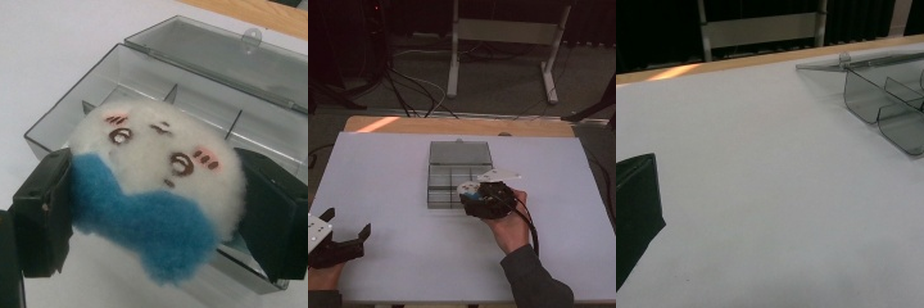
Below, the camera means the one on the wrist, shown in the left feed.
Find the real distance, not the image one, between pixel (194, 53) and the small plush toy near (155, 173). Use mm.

Around 271 mm.

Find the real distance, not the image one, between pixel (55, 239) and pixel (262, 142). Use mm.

Around 216 mm.

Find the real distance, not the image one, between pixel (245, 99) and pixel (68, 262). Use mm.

Around 181 mm.

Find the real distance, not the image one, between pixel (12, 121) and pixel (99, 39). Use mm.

Around 145 mm.

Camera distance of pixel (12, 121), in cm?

I'd say 25.2 cm.

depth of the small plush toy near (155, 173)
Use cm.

6.8 cm or so.

